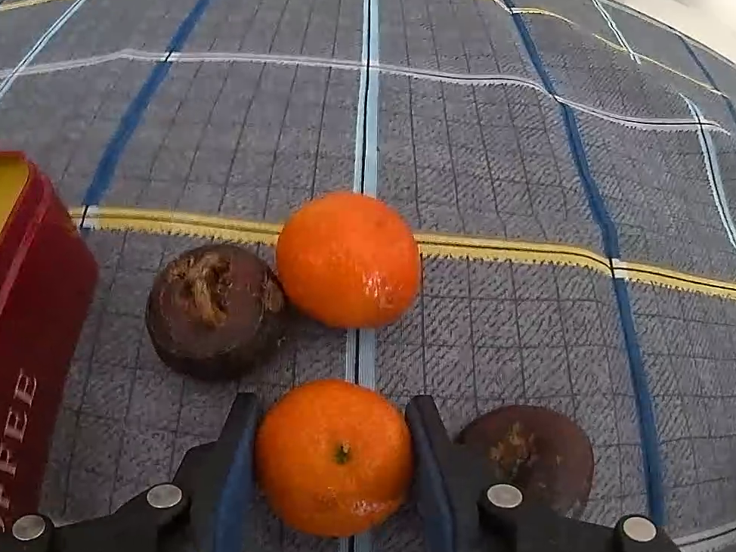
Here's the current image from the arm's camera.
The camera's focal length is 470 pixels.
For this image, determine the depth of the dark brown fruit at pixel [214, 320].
115 mm
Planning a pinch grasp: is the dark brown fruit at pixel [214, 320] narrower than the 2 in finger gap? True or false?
true
